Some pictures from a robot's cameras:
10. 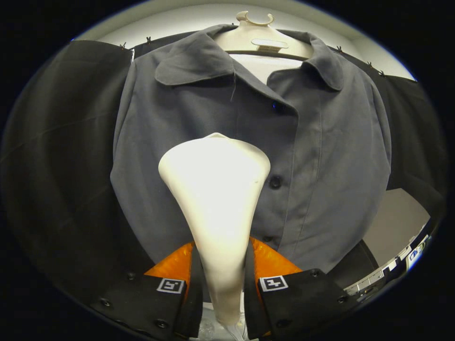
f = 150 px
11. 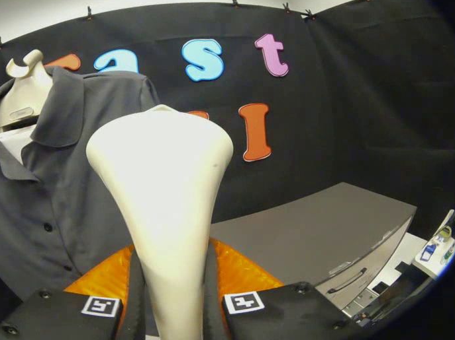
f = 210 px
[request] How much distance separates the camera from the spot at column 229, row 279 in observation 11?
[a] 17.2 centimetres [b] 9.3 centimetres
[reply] [b]
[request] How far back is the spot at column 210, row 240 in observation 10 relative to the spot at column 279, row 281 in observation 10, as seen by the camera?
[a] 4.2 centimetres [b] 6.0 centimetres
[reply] [a]
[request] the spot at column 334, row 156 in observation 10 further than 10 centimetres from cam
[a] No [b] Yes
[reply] [b]
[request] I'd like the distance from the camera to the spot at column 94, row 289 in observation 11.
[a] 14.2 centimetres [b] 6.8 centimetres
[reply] [b]
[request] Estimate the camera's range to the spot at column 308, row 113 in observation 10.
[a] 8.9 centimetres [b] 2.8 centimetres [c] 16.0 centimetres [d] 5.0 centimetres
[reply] [c]
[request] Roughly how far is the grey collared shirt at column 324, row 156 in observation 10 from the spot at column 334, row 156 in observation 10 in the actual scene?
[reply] 2.2 centimetres
